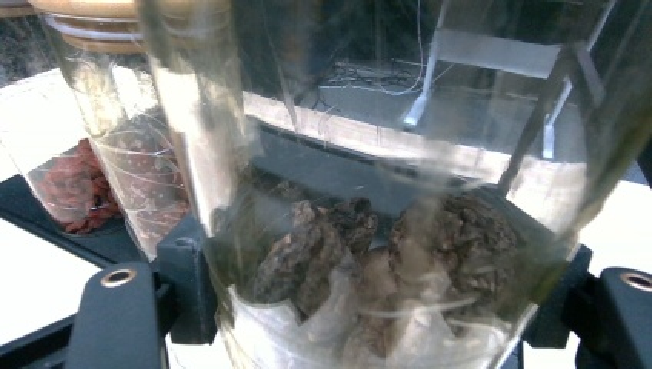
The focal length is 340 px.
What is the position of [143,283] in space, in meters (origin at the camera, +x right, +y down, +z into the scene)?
(-0.034, 0.019, 0.062)

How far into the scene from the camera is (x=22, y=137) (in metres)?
0.19

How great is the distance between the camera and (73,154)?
0.20 m

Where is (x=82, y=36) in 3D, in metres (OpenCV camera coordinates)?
(-0.088, -0.054, 0.120)

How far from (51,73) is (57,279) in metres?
0.13

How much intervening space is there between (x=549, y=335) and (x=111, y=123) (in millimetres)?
165

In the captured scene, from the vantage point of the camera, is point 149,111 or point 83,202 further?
point 83,202

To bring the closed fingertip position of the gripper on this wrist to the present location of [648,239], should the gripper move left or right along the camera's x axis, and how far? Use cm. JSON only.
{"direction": "right", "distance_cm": 24.7}

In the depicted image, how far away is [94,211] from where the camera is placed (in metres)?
0.22

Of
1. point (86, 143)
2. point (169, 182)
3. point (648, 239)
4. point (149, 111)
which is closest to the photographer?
point (149, 111)

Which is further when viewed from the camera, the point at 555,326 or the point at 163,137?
the point at 163,137

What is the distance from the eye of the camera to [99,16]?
114 mm

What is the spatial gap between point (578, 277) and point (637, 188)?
34.4cm

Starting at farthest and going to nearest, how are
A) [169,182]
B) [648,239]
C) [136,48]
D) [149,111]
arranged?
[648,239] > [169,182] > [149,111] > [136,48]

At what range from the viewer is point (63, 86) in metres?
0.18

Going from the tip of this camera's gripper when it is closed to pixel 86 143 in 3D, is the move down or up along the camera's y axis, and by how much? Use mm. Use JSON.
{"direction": "up", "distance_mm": 31}

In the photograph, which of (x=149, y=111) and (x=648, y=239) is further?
(x=648, y=239)

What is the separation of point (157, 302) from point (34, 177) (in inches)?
8.05

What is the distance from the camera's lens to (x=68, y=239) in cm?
23.0

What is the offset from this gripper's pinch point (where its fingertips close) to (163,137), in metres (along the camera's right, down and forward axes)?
(-0.077, -0.026, 0.027)

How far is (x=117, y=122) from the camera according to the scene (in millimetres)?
139

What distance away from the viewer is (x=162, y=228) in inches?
6.79

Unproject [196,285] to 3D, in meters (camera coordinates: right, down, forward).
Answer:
(-0.027, 0.021, 0.070)

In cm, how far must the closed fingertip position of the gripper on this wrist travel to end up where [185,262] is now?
5.8

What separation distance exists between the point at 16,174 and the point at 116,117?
0.23 metres

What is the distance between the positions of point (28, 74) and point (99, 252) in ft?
0.38

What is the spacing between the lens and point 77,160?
204 millimetres
